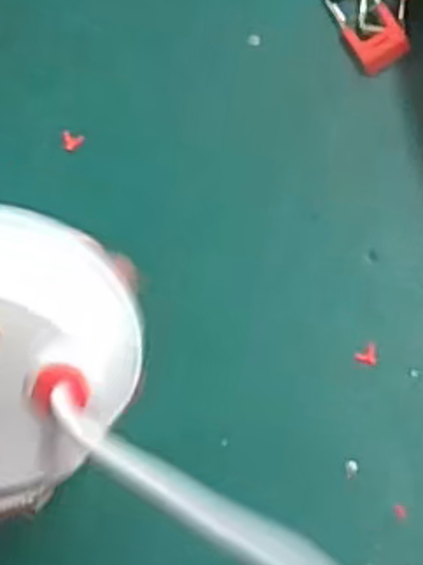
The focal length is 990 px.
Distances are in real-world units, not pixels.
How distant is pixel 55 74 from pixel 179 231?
73 millimetres

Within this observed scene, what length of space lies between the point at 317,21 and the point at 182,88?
0.055 m

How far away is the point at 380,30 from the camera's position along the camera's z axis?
1.133 feet

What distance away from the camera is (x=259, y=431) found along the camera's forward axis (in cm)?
33.2

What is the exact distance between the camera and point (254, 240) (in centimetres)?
34.6

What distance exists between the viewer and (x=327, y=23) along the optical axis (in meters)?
0.352

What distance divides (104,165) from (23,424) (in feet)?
0.456

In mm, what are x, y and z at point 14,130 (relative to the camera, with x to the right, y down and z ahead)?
(-69, -53, 352)

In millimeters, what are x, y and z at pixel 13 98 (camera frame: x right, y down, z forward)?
(-70, -65, 355)

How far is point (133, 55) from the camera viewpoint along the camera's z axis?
357 mm

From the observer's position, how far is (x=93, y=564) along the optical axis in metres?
0.323

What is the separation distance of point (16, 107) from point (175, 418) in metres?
0.122

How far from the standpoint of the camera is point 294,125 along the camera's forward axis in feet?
1.150

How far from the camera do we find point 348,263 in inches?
13.42

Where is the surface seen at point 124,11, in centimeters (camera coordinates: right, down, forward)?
(-3.2, -9.9, 36.0)

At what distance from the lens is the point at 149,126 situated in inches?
13.83

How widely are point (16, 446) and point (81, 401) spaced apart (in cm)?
2.3

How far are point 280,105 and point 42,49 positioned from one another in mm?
88
